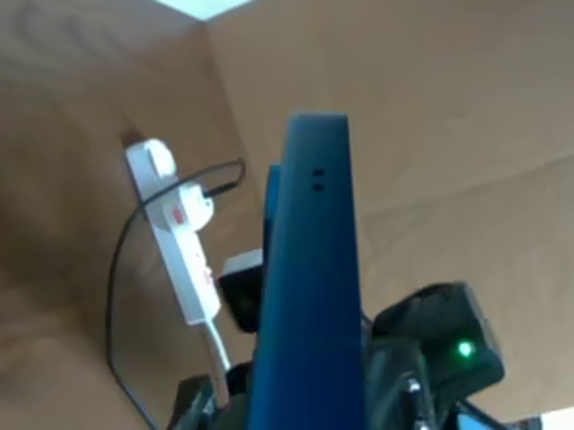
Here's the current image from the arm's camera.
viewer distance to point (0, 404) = 41 centimetres
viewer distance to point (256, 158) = 110 centimetres
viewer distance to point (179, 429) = 34 centimetres
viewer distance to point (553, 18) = 94 centimetres
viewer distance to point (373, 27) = 101 centimetres
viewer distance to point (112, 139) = 66 centimetres
